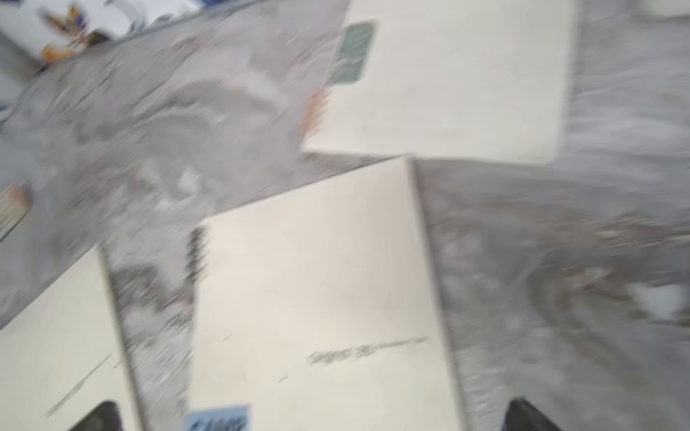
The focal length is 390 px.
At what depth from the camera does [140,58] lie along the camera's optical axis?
0.513 meters

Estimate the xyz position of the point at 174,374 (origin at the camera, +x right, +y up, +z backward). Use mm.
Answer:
(-130, -113, -287)

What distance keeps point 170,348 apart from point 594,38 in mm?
376

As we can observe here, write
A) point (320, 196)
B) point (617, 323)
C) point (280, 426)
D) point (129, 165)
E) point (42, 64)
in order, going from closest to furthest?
point (617, 323) → point (280, 426) → point (320, 196) → point (129, 165) → point (42, 64)

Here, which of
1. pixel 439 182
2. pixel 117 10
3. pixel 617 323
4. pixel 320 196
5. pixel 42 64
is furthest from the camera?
pixel 42 64

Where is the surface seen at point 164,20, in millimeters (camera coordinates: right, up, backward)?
(-271, 273, -554)

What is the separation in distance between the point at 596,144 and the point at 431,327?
0.482 feet

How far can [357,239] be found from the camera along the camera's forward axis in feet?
0.918

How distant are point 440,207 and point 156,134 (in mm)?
329

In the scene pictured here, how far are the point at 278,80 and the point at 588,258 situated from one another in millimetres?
296

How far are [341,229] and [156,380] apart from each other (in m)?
0.179

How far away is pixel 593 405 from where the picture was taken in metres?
0.200

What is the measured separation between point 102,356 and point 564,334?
0.345m

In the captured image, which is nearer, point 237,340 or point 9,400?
point 237,340

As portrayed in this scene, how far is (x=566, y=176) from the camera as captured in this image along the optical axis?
0.249 metres

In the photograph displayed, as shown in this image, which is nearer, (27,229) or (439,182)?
(439,182)

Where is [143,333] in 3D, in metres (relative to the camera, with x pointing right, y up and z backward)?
(-0.170, -0.092, -0.314)

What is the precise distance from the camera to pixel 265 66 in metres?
0.400

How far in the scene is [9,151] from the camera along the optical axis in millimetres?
550

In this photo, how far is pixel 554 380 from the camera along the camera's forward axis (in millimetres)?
209

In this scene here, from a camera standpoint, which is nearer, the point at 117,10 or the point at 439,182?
the point at 439,182

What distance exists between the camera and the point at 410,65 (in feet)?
1.060

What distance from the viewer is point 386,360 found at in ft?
0.786
